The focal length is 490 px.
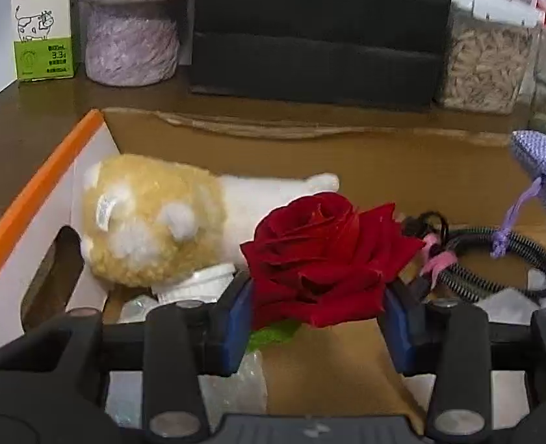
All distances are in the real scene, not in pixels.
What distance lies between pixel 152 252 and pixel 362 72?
362 mm

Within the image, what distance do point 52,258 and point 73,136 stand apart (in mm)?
73

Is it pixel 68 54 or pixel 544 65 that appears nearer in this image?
pixel 544 65

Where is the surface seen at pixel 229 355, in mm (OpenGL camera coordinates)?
(-10, -30, -106)

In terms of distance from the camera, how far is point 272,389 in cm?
21.3

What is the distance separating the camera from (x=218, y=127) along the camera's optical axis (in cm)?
27.6

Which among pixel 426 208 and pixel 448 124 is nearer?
pixel 426 208

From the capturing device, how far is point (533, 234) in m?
0.31

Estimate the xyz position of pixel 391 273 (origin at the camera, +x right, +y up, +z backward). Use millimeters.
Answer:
(32, -15, -131)

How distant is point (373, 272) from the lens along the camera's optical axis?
13.0 centimetres

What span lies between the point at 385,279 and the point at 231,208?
0.12 m

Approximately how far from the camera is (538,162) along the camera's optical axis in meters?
0.17

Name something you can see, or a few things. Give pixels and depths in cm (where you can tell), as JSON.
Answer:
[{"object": "yellow-and-white plush toy", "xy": [167, 216], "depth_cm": 17.6}, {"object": "black cable", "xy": [492, 255]}]

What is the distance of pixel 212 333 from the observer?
107 millimetres

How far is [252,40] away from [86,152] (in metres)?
0.27

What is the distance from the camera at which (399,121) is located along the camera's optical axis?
473 millimetres

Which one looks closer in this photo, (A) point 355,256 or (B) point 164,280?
(A) point 355,256

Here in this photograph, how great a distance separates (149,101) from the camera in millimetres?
475
